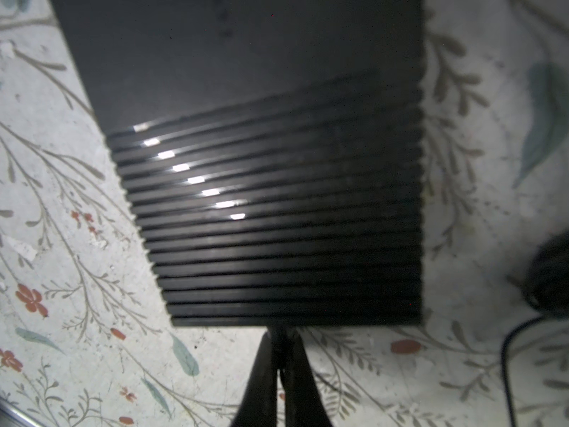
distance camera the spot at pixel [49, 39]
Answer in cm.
7.2cm
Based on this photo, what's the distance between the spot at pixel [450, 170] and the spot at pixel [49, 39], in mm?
125mm
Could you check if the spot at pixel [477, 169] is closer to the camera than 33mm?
no
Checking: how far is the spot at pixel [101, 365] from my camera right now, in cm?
13.2cm
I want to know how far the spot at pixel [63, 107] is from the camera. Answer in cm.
7.9cm
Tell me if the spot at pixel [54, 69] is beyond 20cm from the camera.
no
